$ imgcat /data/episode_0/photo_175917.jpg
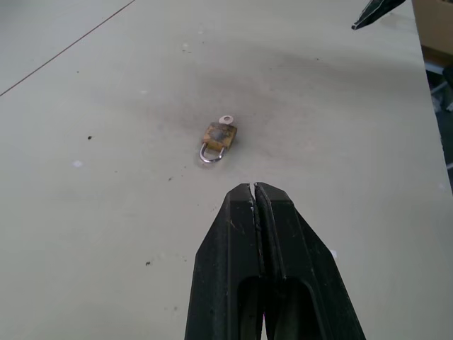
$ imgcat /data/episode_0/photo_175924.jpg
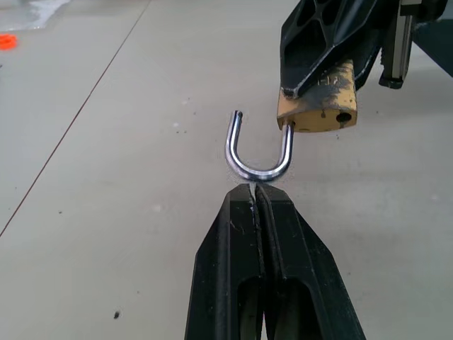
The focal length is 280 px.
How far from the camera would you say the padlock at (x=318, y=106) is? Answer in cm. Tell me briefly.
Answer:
Maybe 8.7 cm.
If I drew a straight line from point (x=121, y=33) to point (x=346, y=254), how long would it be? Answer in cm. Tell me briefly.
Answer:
~41.8 cm
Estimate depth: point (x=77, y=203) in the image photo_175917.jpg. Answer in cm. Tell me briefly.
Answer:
18.3 cm, roughly.
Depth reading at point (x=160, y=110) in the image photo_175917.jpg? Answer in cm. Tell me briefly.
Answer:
It's about 24.7 cm away.
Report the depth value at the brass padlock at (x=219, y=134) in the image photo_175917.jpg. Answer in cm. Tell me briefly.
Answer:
22.7 cm or so.
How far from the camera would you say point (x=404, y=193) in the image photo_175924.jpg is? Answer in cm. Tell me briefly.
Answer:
Its depth is about 19.2 cm.
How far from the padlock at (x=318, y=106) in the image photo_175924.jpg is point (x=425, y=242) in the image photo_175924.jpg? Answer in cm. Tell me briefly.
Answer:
About 13.6 cm, straight-line.
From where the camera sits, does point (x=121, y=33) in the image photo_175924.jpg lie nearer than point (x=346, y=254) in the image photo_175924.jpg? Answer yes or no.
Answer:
no
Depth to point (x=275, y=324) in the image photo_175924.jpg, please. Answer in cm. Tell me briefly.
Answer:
Roughly 6.3 cm from the viewpoint.
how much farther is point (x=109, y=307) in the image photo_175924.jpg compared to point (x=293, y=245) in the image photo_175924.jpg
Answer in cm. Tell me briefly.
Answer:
Point (x=109, y=307) in the image photo_175924.jpg is farther by 8.5 cm.
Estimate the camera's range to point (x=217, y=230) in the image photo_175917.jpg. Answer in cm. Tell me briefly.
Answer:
About 7.2 cm from the camera.
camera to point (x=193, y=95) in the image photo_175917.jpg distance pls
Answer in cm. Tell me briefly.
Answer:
I'd say 26.5 cm.
